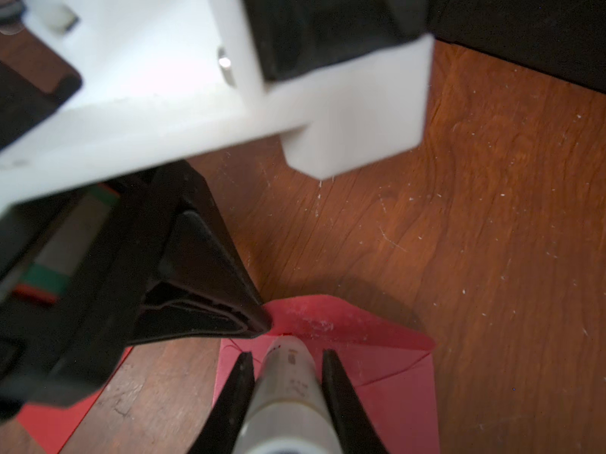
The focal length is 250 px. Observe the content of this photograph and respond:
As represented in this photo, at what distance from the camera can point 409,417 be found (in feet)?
0.419

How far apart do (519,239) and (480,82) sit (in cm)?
10.7

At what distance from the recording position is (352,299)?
142 millimetres

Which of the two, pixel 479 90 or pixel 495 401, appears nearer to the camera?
pixel 495 401

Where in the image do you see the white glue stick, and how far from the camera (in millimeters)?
[290,379], 71 millimeters

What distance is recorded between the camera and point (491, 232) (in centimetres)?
15.5

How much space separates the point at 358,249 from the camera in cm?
15.0

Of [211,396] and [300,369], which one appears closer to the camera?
[300,369]

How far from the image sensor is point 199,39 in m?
0.041

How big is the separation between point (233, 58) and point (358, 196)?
0.418ft

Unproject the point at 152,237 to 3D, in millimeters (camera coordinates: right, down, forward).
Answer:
(-38, 2, 62)

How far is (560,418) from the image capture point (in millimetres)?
132

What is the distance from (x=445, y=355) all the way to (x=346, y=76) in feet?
0.463

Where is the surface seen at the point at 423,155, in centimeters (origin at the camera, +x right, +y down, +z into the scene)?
(7.7, -4.3, 16.9)

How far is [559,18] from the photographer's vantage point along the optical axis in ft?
0.510

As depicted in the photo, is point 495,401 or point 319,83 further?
point 495,401

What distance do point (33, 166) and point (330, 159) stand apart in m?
0.054

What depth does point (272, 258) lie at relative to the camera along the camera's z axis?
0.147m
